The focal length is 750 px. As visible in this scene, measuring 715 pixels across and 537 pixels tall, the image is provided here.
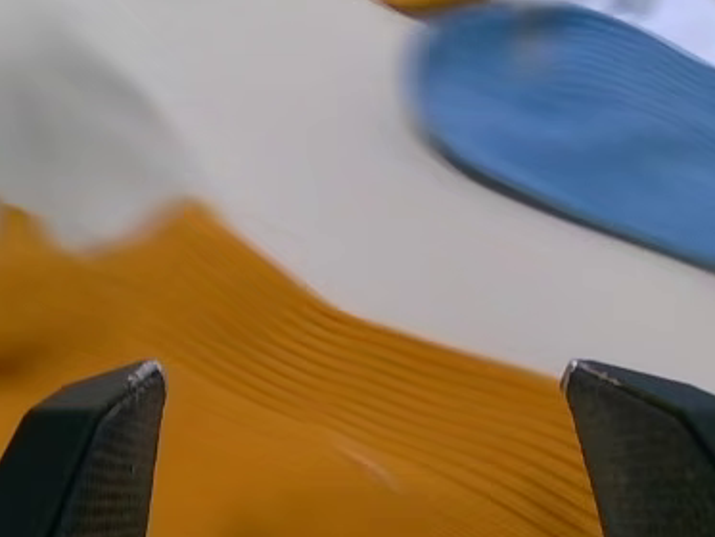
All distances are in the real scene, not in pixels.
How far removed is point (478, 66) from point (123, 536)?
8.73 inches

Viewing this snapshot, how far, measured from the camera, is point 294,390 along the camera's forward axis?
0.180m

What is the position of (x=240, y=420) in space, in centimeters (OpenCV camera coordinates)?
(-2.7, 3.5, 17.1)

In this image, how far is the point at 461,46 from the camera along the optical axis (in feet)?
0.873

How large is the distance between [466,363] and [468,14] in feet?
0.460

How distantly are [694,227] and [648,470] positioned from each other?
0.153 metres

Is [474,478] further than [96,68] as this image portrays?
No

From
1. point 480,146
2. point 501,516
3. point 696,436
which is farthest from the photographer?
point 480,146

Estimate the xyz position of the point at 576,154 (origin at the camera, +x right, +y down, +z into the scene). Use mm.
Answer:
(66, -34, 235)

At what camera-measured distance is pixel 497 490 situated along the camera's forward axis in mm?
160

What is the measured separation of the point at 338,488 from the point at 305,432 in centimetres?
1.7

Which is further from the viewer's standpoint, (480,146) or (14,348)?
(480,146)

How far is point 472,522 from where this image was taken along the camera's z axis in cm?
15.5

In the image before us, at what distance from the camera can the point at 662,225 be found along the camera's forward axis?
21.8 centimetres

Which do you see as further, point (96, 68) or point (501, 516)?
point (96, 68)

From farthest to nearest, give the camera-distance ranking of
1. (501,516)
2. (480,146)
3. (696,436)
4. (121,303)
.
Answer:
(480,146), (121,303), (501,516), (696,436)

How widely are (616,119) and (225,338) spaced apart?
140 mm

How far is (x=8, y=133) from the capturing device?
253mm

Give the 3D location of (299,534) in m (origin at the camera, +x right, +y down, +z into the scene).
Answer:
(-0.012, 0.054, 0.150)

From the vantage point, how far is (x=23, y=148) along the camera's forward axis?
247mm

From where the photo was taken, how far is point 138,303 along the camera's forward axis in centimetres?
19.2

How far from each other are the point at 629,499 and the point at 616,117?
0.177 meters

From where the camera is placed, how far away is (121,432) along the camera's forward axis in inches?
3.14
